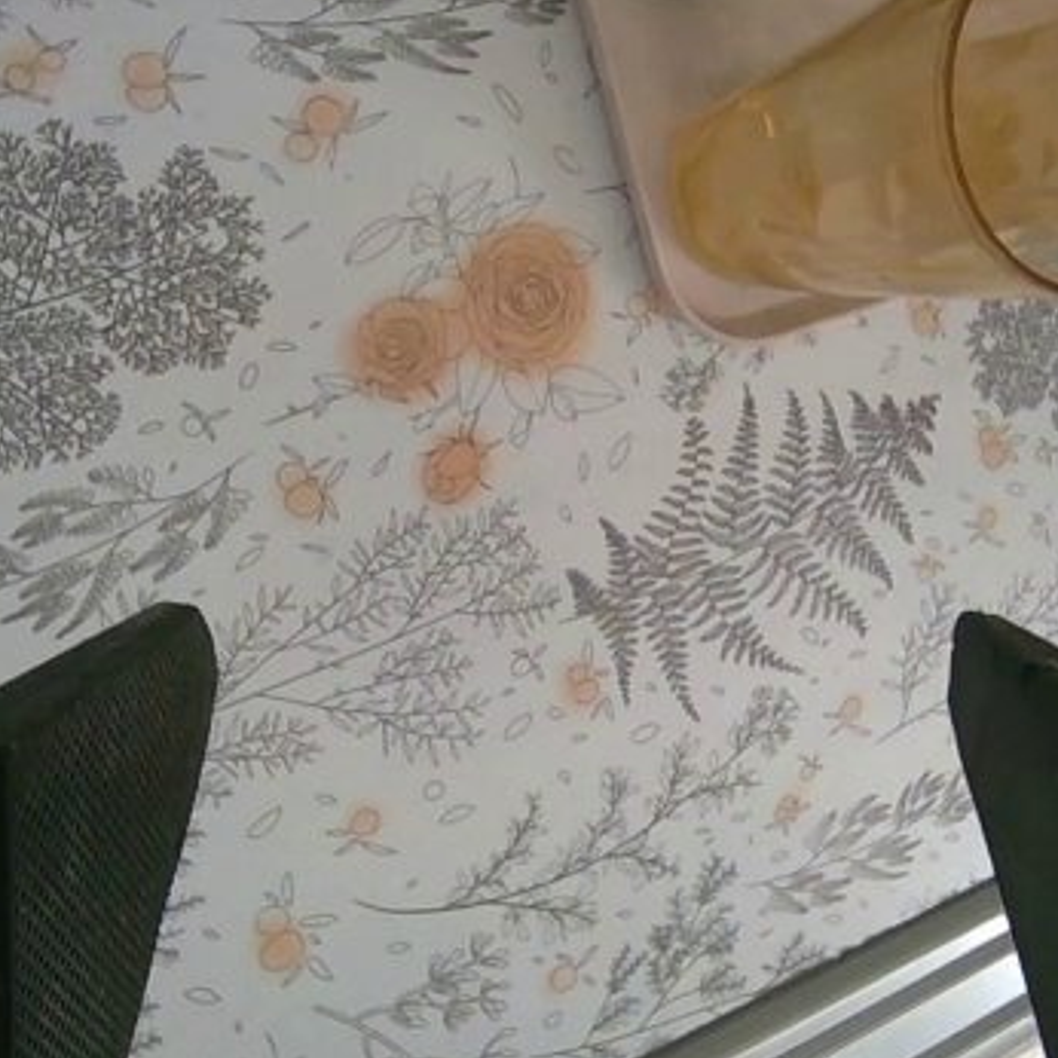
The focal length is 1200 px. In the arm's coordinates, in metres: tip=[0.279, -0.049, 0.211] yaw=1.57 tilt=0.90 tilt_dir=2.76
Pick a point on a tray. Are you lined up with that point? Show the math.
Tray: pixel (686, 267)
Spot straight below the gripper: (279, 514)
Offset right in the image ~ 0.127 m
Offset up in the image ~ 0.074 m
Image right, in the arm's axes = (cos(yaw), sin(yaw)) = (cos(1.57), sin(1.57)) = (0.001, 1.000)
Image up, in the arm's axes = (-sin(yaw), cos(yaw)) = (-1.000, 0.001)
Move = offset right * image right + offset up * image up = 0.127 * (0.001, 1.000) + 0.074 * (-1.000, 0.001) = (-0.074, 0.127) m
Target = tip + move = (0.279, -0.049) + (-0.074, 0.127) = (0.205, 0.078) m
Length of the move = sqrt((-0.074)**2 + 0.127**2) = 0.147 m
Lined up (within 0.02 m)? 0.147 >= 0.02, so no
